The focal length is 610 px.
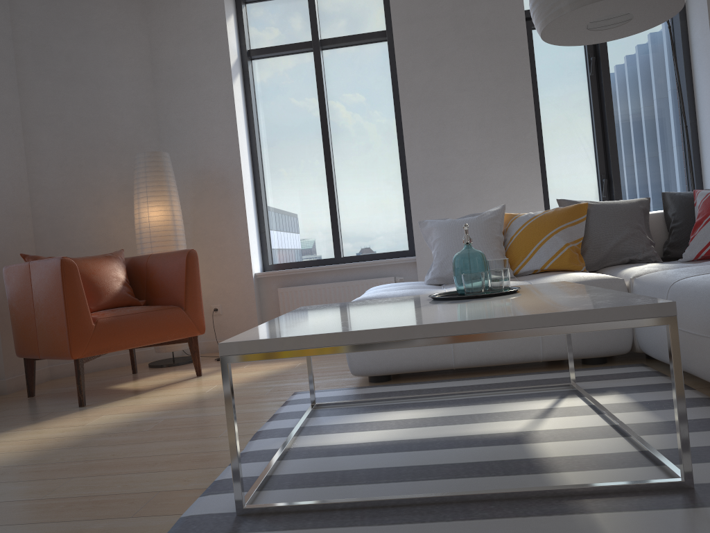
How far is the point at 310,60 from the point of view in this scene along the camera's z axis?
528 centimetres

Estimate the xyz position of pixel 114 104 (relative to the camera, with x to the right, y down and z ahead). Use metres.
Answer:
(-1.86, -1.25, 4.75)

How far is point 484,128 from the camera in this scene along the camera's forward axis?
469cm

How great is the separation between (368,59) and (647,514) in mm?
4571

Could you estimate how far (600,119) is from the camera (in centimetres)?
502

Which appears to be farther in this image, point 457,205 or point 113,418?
point 457,205

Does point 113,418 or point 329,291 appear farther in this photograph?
point 329,291

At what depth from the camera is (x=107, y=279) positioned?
3.70 metres

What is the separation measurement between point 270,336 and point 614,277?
6.37 feet

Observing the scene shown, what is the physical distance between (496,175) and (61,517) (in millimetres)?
3802

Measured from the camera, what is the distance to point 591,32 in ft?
8.47

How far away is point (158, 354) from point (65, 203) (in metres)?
1.33

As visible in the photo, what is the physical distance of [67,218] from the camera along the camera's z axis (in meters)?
4.49

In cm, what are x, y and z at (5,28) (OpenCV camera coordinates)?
(-242, -165, 427)

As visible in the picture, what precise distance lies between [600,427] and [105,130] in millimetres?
4143

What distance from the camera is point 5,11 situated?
4.28 m

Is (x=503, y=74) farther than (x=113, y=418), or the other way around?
(x=503, y=74)

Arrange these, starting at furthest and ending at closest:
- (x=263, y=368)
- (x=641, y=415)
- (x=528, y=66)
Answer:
1. (x=528, y=66)
2. (x=263, y=368)
3. (x=641, y=415)

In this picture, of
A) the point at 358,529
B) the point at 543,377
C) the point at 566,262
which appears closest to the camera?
the point at 358,529

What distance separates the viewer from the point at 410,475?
169cm

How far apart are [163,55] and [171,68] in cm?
12

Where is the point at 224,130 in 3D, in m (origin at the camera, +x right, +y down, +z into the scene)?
(-1.04, -1.08, 4.90)

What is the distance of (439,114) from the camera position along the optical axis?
15.5 ft
